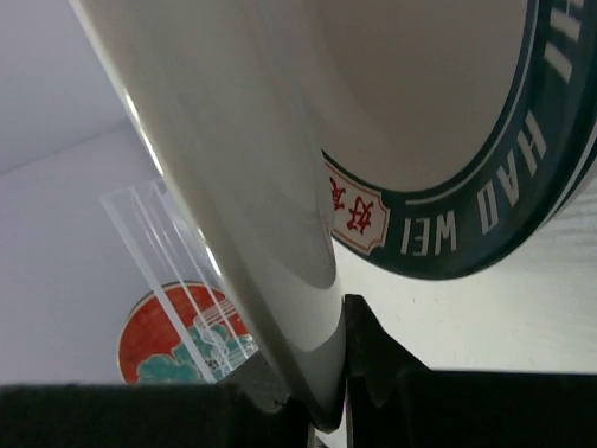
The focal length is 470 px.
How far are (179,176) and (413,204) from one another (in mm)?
109

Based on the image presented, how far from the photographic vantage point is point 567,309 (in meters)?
0.152

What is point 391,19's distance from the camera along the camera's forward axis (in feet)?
0.515

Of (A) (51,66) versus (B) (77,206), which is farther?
(B) (77,206)

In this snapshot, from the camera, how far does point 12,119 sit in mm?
665

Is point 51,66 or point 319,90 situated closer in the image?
point 319,90

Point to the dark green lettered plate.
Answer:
(519, 180)

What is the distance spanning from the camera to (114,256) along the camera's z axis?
0.953 m

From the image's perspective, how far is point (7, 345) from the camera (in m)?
0.889

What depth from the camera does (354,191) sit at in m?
0.179

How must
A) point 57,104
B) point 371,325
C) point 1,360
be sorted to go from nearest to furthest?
point 371,325 < point 57,104 < point 1,360

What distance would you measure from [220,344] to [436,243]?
67.9 cm

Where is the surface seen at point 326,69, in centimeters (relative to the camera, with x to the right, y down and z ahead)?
(1.2, -6.5, 19.5)

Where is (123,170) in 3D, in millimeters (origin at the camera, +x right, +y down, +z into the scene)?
(-349, -108, 965)

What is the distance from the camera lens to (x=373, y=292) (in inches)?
11.53

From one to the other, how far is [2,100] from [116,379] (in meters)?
0.578

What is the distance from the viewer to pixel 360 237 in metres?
0.174
